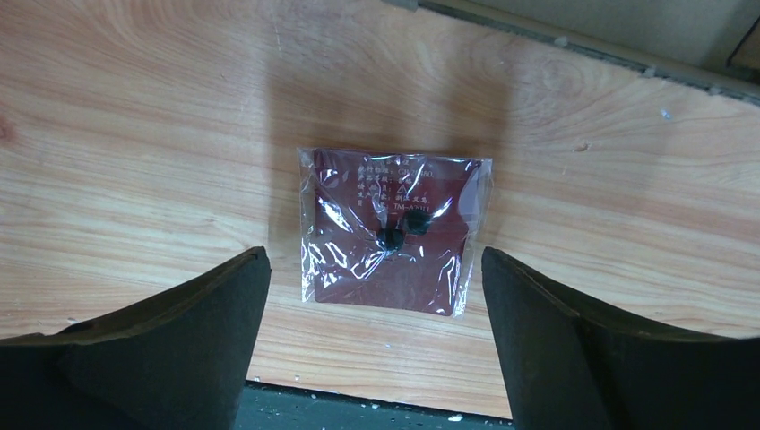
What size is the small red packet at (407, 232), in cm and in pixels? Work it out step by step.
Real size ~ 6.7 cm
Endpoints: (301, 226), (473, 237)
Size in the image = sqrt((473 - 301)**2 + (237 - 226)**2) = 172 px
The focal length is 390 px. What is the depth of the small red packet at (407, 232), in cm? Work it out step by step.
Distance = focal length * real size / size in the image = 390 * 6.7 / 172 = 15.2 cm
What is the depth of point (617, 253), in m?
0.152
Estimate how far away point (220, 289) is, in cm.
10.4
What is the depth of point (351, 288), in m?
0.160
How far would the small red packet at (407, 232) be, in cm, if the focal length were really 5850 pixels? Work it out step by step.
Distance = focal length * real size / size in the image = 5850 * 6.7 / 172 = 227.9 cm
